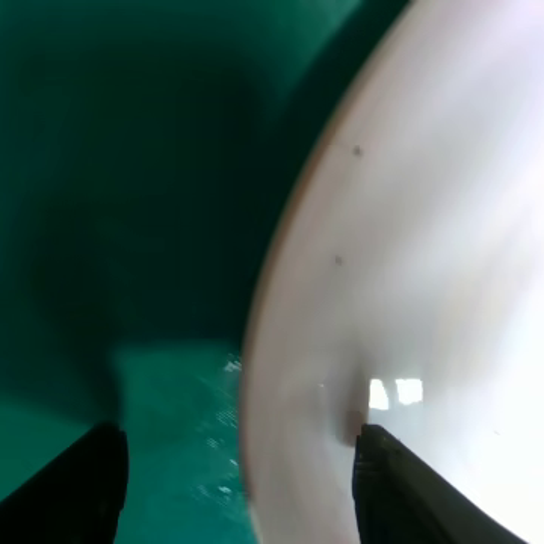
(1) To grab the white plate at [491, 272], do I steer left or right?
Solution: Right
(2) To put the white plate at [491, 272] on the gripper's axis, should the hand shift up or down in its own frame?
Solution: Up
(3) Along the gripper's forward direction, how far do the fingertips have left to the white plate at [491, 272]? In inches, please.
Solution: Approximately 0.5 inches
